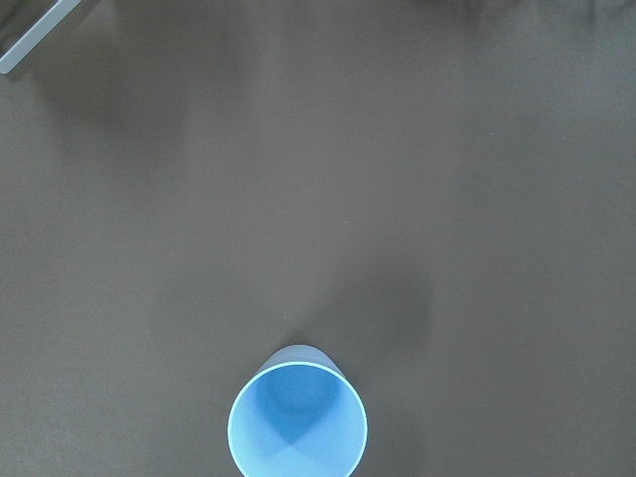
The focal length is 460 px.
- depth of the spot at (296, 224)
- Depth: 33.6 cm.
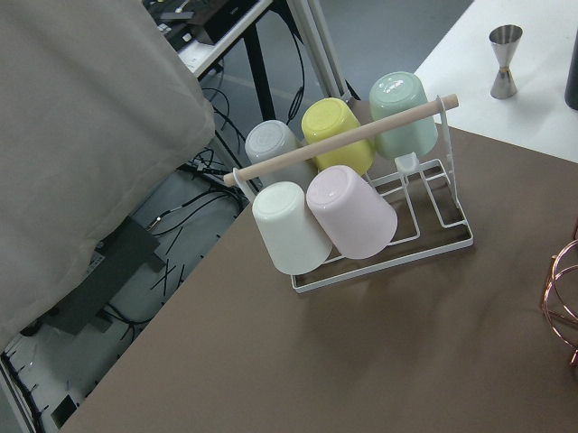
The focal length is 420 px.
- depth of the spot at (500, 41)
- Depth: 71.7 cm.
